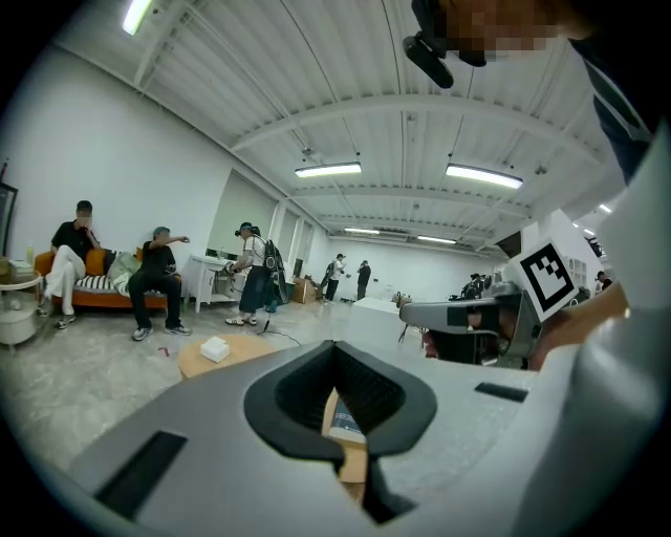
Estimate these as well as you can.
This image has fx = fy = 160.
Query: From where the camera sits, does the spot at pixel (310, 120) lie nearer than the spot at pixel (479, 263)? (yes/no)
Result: yes
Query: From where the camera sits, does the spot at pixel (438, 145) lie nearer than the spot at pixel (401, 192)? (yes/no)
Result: yes
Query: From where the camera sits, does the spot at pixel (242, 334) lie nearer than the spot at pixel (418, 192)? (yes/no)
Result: yes
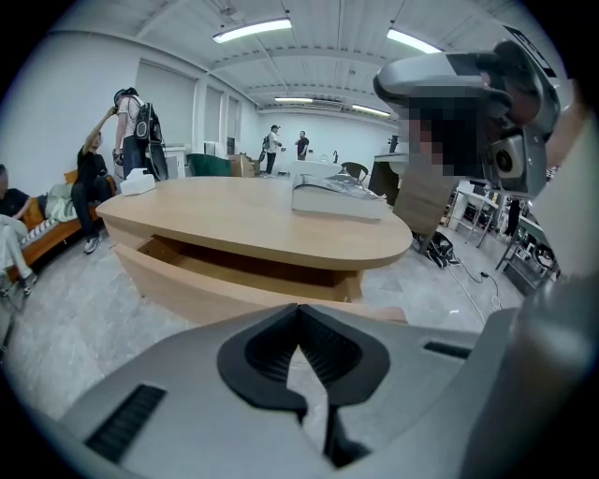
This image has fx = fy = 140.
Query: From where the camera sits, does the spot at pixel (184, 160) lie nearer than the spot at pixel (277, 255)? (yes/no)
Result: no
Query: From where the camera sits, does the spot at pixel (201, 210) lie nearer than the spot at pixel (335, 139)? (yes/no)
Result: yes
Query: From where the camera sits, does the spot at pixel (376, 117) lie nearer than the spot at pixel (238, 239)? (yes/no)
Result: no
